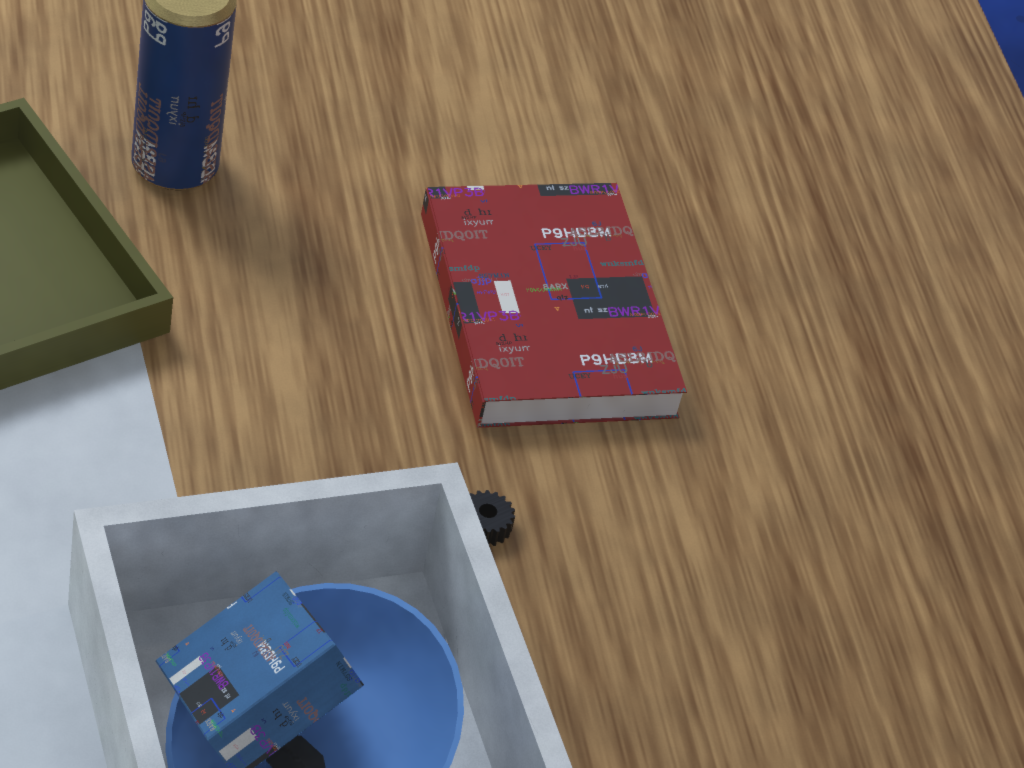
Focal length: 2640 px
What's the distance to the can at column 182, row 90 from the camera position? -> 1.53 meters
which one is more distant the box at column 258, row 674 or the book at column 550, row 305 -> The book
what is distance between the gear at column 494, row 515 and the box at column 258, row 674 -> 0.26 meters
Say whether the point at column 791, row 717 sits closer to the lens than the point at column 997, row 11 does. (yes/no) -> Yes
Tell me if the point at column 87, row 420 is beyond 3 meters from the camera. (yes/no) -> No
